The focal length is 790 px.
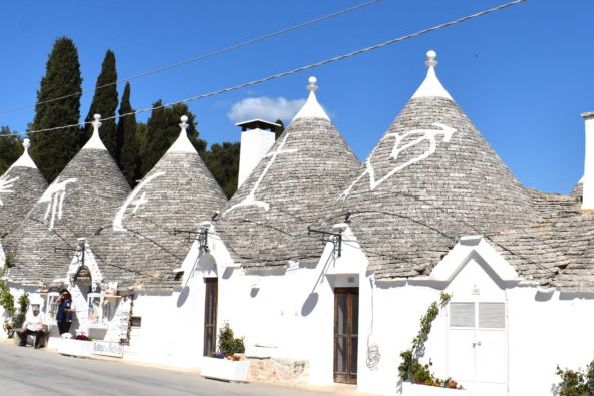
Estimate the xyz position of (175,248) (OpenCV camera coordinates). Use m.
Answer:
(-3.97, 1.64, 26.46)

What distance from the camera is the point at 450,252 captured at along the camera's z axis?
1538cm

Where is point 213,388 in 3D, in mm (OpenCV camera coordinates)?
(-1624, 3731, 15770)

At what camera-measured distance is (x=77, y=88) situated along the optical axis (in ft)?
171

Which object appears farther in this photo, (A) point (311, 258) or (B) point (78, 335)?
(B) point (78, 335)

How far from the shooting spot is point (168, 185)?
95.4 feet

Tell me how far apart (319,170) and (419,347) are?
9.33 meters

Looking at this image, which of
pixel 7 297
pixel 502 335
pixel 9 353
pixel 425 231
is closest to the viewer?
pixel 502 335

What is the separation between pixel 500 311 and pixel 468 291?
0.82m

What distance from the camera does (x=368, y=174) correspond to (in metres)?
20.4

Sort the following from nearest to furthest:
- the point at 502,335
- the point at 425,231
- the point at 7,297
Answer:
the point at 502,335 → the point at 425,231 → the point at 7,297

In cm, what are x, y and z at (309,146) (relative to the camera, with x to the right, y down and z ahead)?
(40, -159, 2469)

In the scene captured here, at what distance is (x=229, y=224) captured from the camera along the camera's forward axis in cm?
2359

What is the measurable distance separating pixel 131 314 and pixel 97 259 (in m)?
2.95

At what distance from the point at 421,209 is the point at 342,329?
332cm

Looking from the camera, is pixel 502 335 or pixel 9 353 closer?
pixel 502 335

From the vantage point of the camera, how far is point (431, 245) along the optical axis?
684 inches

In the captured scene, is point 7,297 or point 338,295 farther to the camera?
point 7,297

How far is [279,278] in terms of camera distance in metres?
19.9

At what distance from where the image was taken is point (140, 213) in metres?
28.4

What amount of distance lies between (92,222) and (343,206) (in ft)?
49.4

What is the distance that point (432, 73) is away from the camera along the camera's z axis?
869 inches

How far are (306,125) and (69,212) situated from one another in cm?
1176
